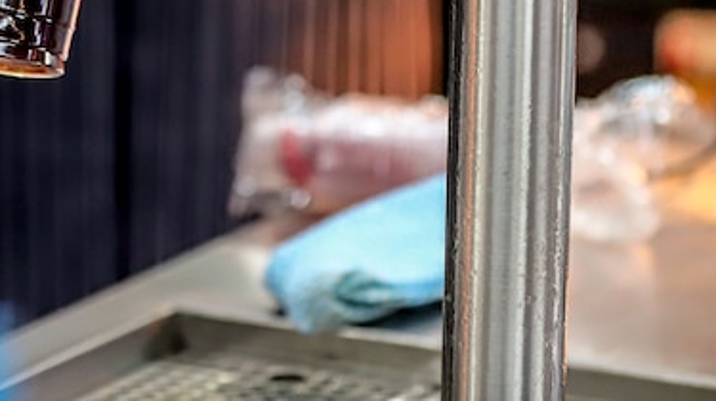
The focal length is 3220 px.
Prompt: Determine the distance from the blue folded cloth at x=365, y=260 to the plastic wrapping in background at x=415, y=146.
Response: 0.24 m

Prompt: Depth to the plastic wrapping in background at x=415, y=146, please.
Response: 1.82 m

